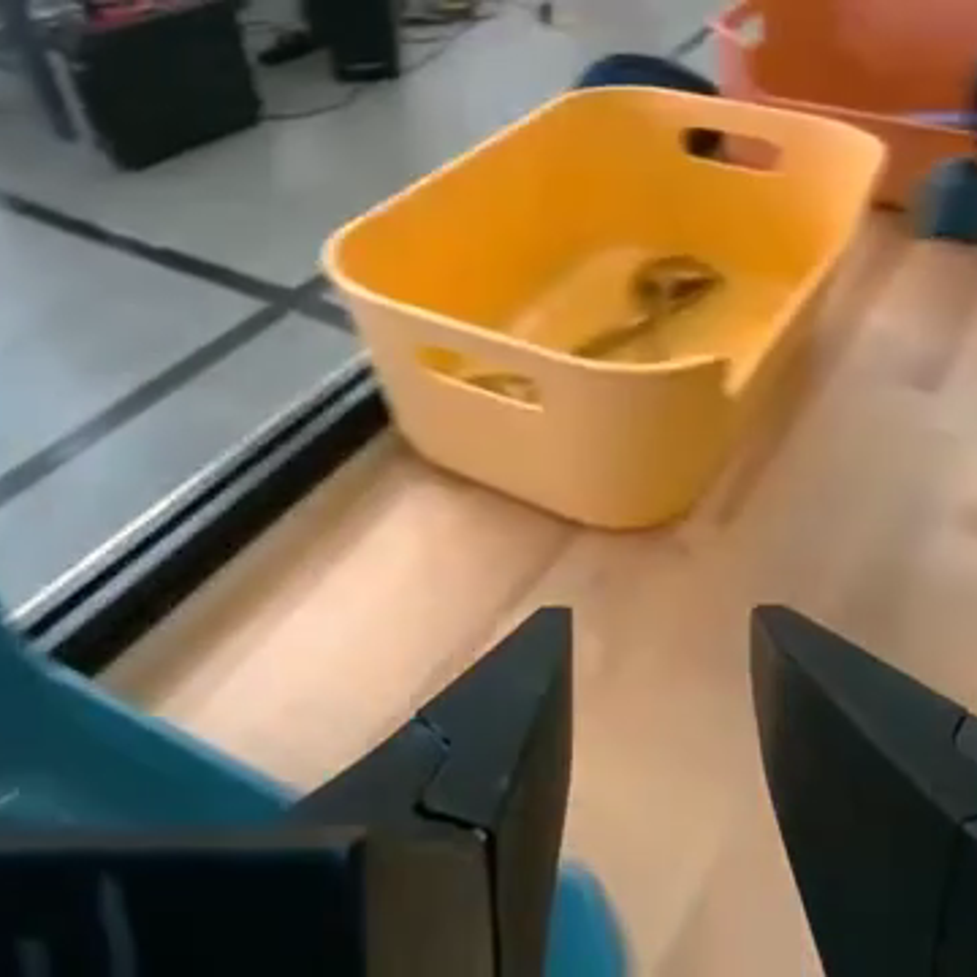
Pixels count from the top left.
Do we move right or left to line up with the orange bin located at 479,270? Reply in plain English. I'm going with left.
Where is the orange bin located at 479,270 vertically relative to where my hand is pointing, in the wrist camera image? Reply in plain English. You need 1.9cm up.
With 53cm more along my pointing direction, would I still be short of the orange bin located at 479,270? No
